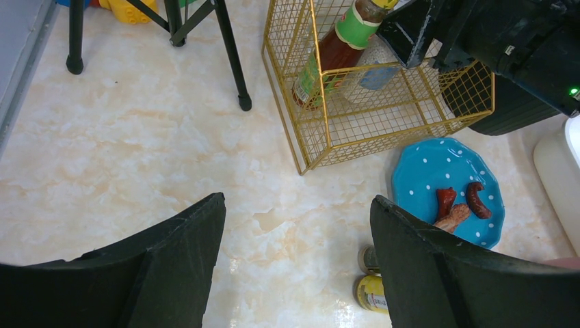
Question: tool tip to the bottle near (343, 44), distance please
Answer: Something like 22.3cm.

Question: tool tip to the blue plate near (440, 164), distance please
Answer: Something like 41.2cm.

